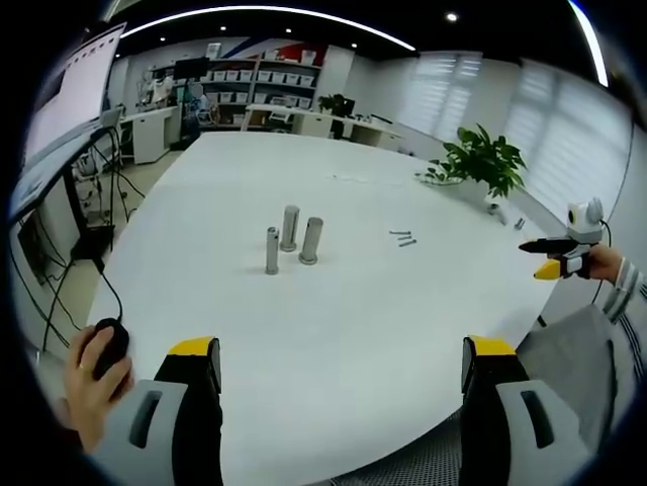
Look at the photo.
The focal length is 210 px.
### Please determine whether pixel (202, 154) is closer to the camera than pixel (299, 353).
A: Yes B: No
B

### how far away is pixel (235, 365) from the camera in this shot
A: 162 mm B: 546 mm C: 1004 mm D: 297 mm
A

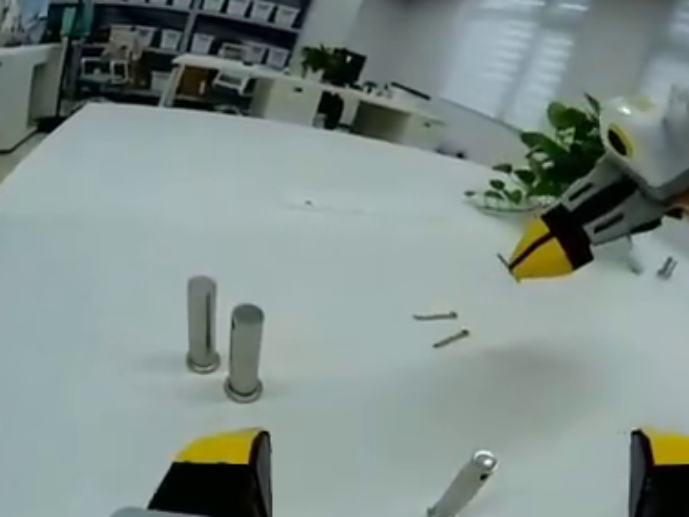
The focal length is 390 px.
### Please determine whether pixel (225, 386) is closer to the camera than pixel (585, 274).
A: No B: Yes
B

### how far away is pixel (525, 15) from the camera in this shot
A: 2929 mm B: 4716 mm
A

